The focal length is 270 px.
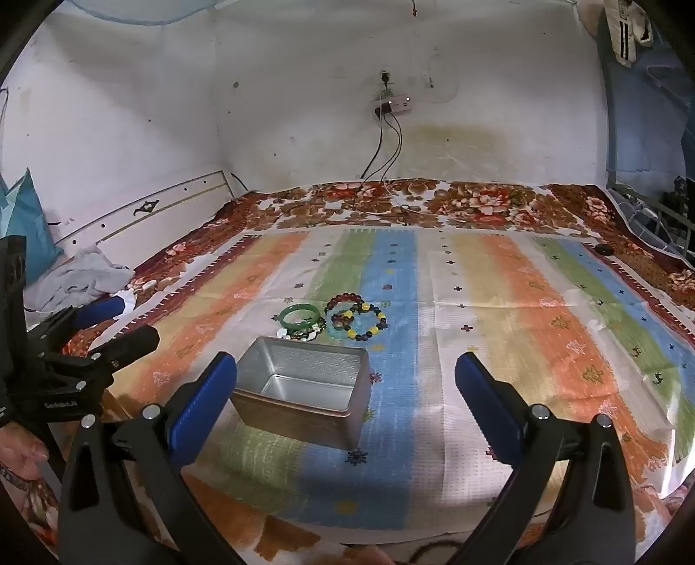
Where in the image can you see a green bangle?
(286, 319)

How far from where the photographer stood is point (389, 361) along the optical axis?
0.358 m

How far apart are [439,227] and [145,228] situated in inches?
45.59

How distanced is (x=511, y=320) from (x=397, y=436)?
0.292m

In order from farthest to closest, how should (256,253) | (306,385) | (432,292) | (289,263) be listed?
(256,253) > (289,263) > (432,292) > (306,385)

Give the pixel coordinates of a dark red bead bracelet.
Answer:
(343, 297)

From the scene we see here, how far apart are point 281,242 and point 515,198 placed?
0.926 m

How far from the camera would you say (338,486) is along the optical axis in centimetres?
20.5

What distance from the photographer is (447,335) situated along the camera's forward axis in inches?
15.35

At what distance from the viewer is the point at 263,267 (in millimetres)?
677

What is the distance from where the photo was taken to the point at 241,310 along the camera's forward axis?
0.505 metres

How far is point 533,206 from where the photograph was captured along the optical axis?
87.1cm

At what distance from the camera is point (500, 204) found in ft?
2.983

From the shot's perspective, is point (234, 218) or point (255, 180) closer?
point (234, 218)

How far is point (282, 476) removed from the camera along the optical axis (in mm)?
217

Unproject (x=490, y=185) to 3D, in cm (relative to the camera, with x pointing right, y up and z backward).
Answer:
(61.5, 41.5, -98.0)

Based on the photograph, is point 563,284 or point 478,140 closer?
point 563,284

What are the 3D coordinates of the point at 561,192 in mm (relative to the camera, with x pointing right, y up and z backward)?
(952, 396, -854)

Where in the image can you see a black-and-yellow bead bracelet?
(382, 321)

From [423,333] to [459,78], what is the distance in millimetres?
1161
